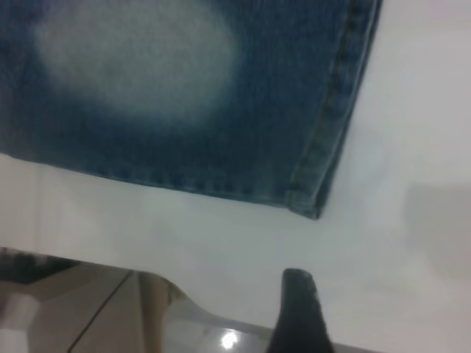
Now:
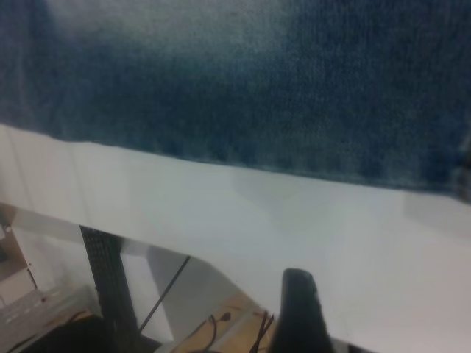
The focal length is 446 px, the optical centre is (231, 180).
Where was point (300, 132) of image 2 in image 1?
[254, 177]
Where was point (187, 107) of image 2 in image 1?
[173, 156]
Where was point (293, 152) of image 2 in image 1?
[248, 189]
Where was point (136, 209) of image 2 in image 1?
[102, 236]
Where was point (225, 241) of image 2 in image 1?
[181, 258]
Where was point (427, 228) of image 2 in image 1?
[325, 240]
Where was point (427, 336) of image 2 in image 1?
hidden
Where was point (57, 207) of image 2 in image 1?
[11, 237]
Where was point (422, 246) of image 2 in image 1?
[320, 252]
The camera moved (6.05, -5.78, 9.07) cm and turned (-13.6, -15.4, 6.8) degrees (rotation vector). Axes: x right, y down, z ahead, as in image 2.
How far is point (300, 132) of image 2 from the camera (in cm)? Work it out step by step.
In image 1: (254, 177)
Lens distortion: small
Without the rotation = (254, 177) rotated by (13.6, 15.4, -6.8) degrees = (375, 55)
Disparity in y = 55 − 132 = -77 px
Pixels from centre = 55 − 180 = -125 px
Depth = (focal length × move down − pixels from centre × move ahead) / disparity = (446 × (-5.78) − (-125) × 9.07) / (-77) = (-2577.88 − (-1133.75)) / (-77) = -1444.13 / (-77) = 18.8 cm
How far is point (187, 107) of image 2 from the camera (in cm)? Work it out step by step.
In image 1: (173, 156)
Lens distortion: small
Without the rotation = (173, 156) rotated by (13.6, 15.4, -6.8) degrees = (285, 46)
Disparity in x = 285 − 187 = 98 px
Pixels from centre = 285 − 231 = 54 px
Depth = (focal length × move right − pixels from centre × move ahead) / disparity = (446 × 6.05 − 54 × 9.07) / 98 = (2698.3 − 489.78) / 98 = 2208.52 / 98 = 22.5 cm
